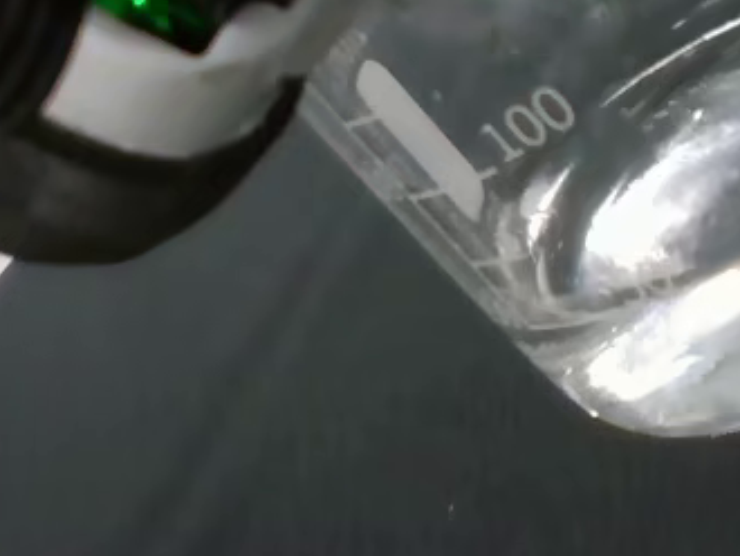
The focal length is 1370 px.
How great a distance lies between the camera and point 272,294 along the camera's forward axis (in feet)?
1.367

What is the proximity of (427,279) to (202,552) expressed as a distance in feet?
0.307

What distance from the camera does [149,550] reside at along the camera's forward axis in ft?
1.146

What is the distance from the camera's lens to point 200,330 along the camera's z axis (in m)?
0.431

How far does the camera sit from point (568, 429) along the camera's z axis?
281mm

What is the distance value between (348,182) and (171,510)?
0.445ft

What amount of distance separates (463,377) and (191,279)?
171 millimetres

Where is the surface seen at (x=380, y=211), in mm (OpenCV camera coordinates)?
(3, -20, 414)

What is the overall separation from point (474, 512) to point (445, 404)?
0.041 meters

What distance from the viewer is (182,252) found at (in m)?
0.490

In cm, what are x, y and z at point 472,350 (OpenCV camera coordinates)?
(2.4, 1.7, 32.5)

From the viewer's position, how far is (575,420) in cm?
28.2

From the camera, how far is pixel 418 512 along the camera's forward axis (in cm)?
29.1

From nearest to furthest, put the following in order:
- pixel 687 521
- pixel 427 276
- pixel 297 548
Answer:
pixel 687 521 < pixel 297 548 < pixel 427 276

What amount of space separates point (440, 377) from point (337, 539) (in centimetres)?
4.8

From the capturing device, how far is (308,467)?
33.2 centimetres

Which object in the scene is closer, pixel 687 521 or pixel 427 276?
pixel 687 521

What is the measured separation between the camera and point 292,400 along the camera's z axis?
0.362 m

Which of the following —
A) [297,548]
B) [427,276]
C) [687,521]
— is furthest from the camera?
[427,276]

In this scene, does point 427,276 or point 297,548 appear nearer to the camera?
point 297,548

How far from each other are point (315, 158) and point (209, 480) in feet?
0.514

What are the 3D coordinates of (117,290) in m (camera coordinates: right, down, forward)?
(-0.092, 0.005, 0.503)
